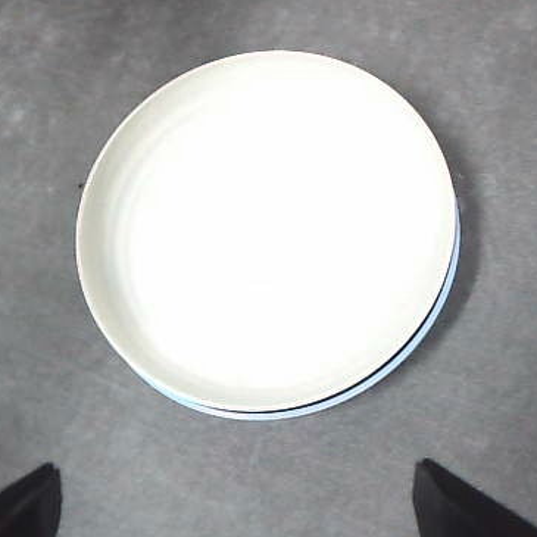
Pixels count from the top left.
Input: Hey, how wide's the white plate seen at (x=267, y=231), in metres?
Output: 0.207m
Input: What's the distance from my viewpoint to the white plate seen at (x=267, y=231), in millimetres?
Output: 386mm
